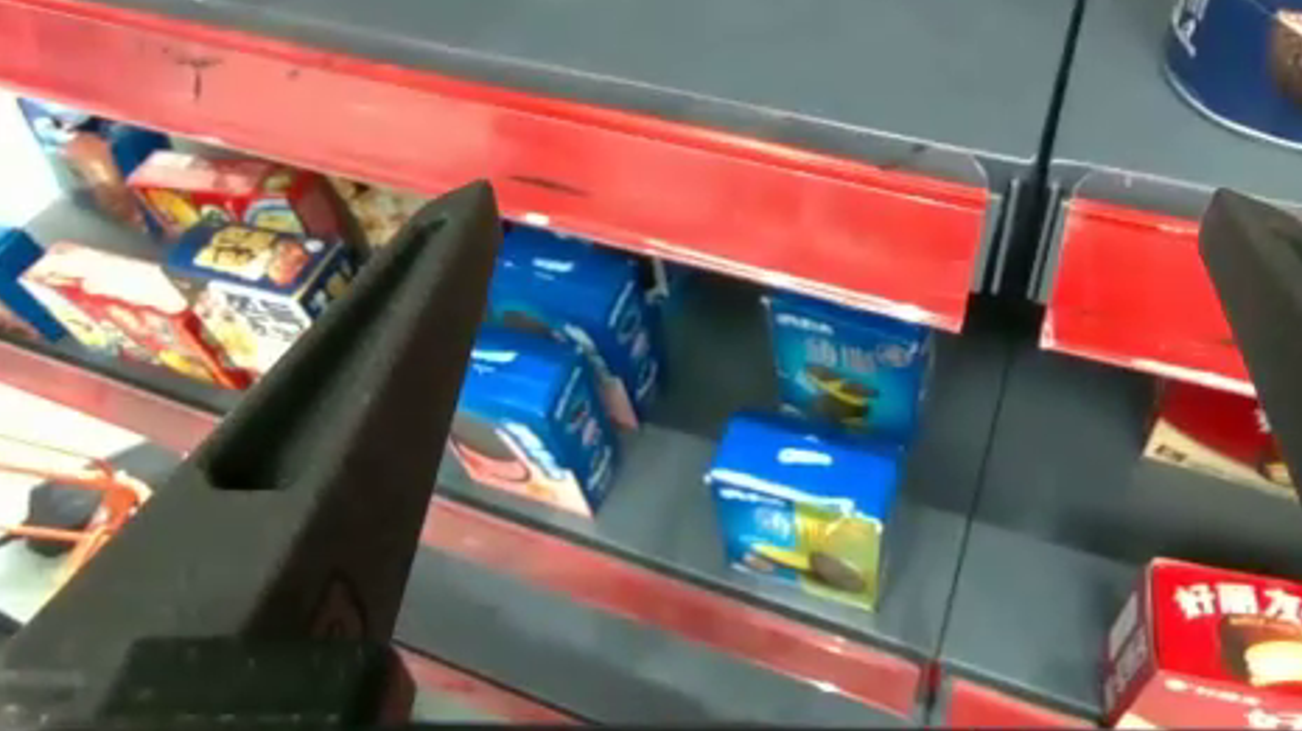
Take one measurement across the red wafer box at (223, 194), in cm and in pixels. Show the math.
True span ≈ 16.0 cm
Edges: (138, 194), (334, 194)
Span in pixels = 334 - 138 = 196 px
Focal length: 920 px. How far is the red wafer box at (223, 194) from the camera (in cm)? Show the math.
Distance from the camera = focal length × true span / span in pixels = 920 × 16.0 / 196 = 75.1 cm
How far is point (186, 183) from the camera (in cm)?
71.1
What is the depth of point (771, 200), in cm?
25.5
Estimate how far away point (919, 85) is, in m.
0.26
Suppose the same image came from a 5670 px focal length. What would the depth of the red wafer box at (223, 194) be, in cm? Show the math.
Distance from the camera = focal length × true span / span in pixels = 5670 × 16.0 / 196 = 462.9 cm
